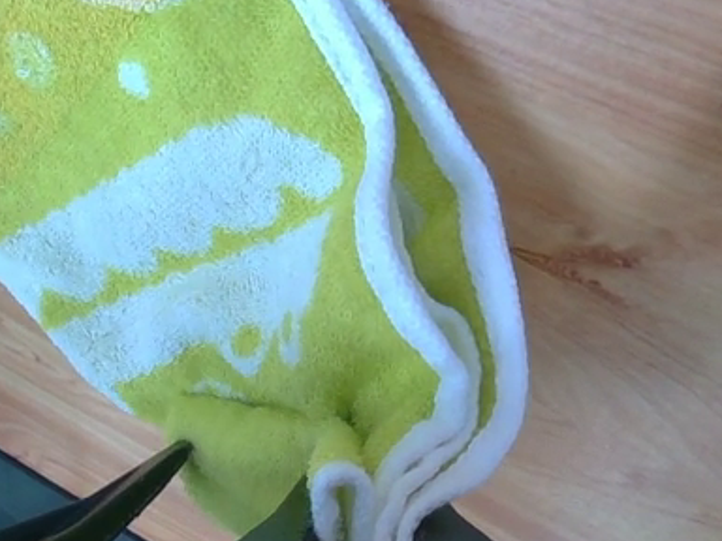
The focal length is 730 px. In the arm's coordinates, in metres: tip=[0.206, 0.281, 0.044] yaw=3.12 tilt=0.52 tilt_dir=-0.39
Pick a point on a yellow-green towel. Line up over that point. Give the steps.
Yellow-green towel: pixel (179, 132)
Going straight down, the gripper lands at: (430, 388)
Error right in the image ~ -0.051 m
Error up in the image ~ 0.056 m
Image right, in the arm's axes = (cos(yaw), sin(yaw)) = (cos(3.12), sin(3.12)) = (-1.000, 0.022)
Image up, in the arm's axes = (-sin(yaw), cos(yaw)) = (-0.022, -1.000)
Move = error right * image right + error up * image up = -0.051 * (-1.000, 0.022) + 0.056 * (-0.022, -1.000) = (0.050, -0.057) m
Goal = tip + move = (0.206, 0.281) + (0.050, -0.057) = (0.256, 0.224) m
Distance to move = sqrt(0.050**2 + (-0.057)**2) = 0.076 m
Lined up before moving (within 0.02 m)? 0.076 >= 0.02, so no
